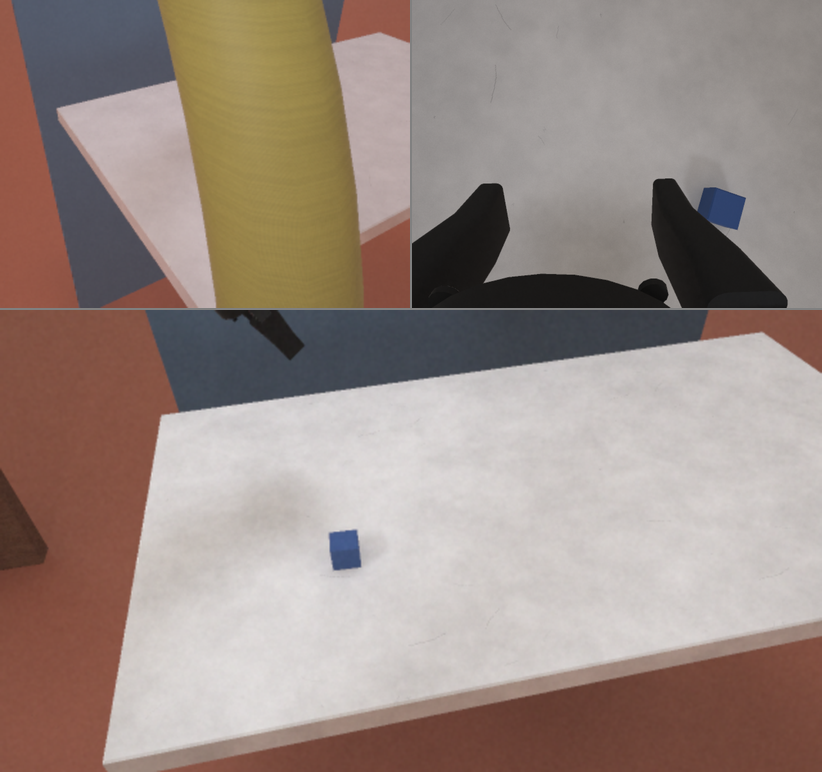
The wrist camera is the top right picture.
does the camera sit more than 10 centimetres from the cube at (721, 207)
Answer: Yes
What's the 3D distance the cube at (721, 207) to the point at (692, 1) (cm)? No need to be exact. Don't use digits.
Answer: Twenty-one centimetres
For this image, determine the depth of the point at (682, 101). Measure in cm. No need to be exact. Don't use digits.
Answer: Thirty-two centimetres
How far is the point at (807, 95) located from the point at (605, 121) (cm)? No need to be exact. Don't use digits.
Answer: Twenty-one centimetres
